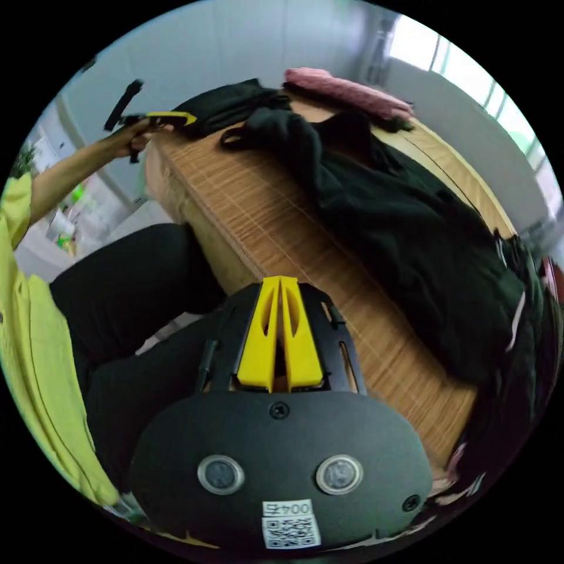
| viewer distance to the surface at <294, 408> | 4 cm |
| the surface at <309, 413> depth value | 4 cm |
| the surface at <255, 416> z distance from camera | 4 cm |
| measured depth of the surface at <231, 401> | 5 cm |
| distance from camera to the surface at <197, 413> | 4 cm |
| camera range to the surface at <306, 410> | 4 cm |
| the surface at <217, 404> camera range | 4 cm |
